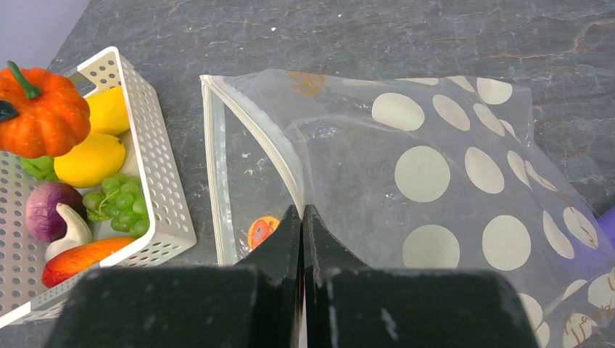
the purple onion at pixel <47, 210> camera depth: 36 centimeters
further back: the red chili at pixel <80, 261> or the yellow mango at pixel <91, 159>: the yellow mango
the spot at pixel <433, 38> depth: 37 centimeters
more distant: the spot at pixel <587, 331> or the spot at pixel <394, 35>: the spot at pixel <394, 35>
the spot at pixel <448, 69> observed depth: 35 centimeters
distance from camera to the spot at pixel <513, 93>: 32 centimeters
